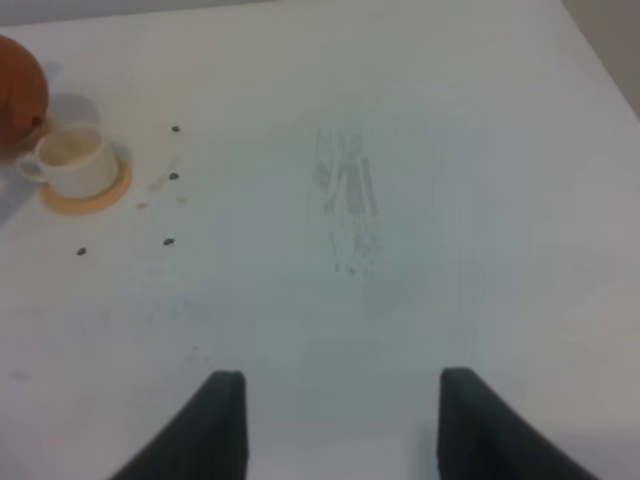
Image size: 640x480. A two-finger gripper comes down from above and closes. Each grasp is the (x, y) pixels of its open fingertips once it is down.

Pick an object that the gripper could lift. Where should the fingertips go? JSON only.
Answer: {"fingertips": [[34, 190], [129, 154]]}

